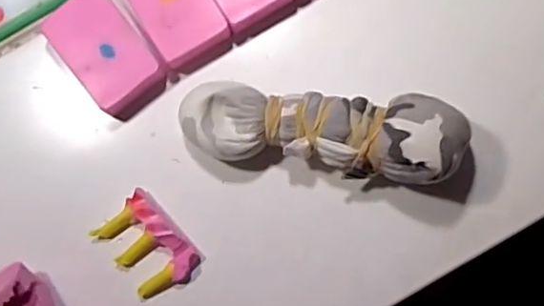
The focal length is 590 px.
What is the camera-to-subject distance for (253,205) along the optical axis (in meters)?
0.35

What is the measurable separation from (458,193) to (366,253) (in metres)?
0.07

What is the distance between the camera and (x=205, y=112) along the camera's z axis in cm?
33.5

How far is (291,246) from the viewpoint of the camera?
35.1 centimetres

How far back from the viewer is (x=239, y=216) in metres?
0.35

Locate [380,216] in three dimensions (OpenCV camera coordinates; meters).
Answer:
(0.064, 0.038, 0.348)

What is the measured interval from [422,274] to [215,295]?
4.82 inches

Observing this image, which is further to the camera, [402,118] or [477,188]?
[477,188]

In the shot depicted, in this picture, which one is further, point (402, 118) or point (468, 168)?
point (468, 168)

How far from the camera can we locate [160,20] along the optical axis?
35.2 cm

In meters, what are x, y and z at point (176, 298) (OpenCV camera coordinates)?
(-0.058, 0.088, 0.352)

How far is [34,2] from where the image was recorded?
370 millimetres

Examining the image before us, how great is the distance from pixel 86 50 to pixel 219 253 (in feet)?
0.48

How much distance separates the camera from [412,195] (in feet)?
1.14

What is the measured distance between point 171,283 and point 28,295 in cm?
8.1

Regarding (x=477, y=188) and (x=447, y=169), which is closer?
(x=447, y=169)

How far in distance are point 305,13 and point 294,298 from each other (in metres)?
0.17

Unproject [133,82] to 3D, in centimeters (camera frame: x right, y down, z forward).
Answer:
(-8.3, -4.2, 34.9)

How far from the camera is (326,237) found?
35.0 centimetres

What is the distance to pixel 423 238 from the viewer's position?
34.3 cm

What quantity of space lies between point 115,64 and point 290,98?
0.354 ft
